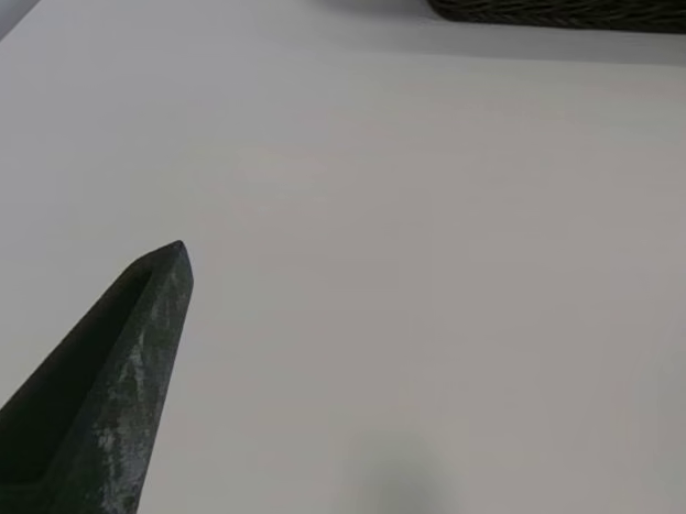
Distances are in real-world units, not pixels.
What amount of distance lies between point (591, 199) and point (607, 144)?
0.162ft

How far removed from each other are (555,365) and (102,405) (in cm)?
18.1

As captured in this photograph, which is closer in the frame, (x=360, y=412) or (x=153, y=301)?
(x=153, y=301)

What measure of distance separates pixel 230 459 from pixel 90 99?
23.5 centimetres

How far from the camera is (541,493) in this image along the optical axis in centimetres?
19.9

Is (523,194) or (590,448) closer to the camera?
(590,448)

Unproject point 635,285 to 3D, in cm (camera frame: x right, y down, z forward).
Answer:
(11.3, 1.1, 26.6)

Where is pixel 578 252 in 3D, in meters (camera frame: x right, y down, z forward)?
(0.096, -0.002, 0.281)

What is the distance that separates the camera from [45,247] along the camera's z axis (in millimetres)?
286

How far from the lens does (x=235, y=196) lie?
311 mm

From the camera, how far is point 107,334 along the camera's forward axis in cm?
10.0

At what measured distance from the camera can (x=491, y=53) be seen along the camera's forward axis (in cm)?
42.0

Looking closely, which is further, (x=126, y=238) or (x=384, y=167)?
(x=384, y=167)

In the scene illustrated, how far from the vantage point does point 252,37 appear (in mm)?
434

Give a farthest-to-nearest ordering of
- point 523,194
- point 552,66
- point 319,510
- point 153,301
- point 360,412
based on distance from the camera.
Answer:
point 552,66, point 523,194, point 360,412, point 319,510, point 153,301

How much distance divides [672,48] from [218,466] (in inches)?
14.86

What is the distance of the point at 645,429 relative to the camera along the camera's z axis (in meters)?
0.21

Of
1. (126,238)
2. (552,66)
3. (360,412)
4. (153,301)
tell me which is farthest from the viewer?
(552,66)

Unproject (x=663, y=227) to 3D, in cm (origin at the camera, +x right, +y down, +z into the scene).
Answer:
(13.7, -1.3, 29.3)

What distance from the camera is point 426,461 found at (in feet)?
0.68

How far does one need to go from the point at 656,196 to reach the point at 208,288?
0.20m

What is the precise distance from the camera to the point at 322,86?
0.39 meters

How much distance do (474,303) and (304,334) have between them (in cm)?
6.3
